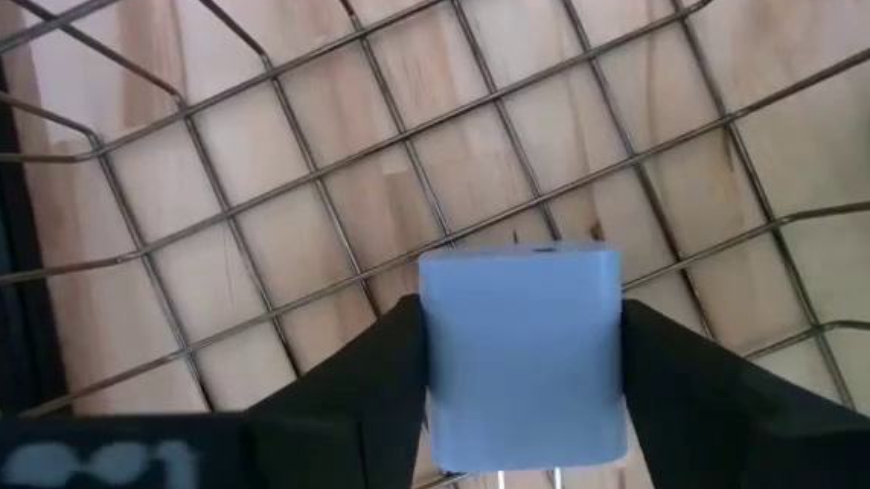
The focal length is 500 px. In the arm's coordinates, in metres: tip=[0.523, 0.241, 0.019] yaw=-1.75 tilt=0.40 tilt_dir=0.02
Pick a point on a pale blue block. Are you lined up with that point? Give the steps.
Pale blue block: pixel (523, 346)
Where the gripper would land: (528, 324)
Gap right in the image ≈ -0.002 m
Gap up in the image ≈ -0.002 m
Image right, in the arm's axes = (cos(yaw), sin(yaw)) = (cos(-1.75), sin(-1.75)) = (-0.178, -0.984)
Image up, in the arm's axes = (-sin(yaw), cos(yaw)) = (0.984, -0.178)
Move = gap right * image right + gap up * image up = -0.002 * (-0.178, -0.984) + (-0.002) * (0.984, -0.178) = (-0.002, 0.002) m
Target = tip + move = (0.523, 0.241) + (-0.002, 0.002) = (0.521, 0.243) m
Distance to move = sqrt((-0.002)^2 + 0.002^2) = 0.003 m
Lined up (within 0.02 m)? 0.003 < 0.02, so yes
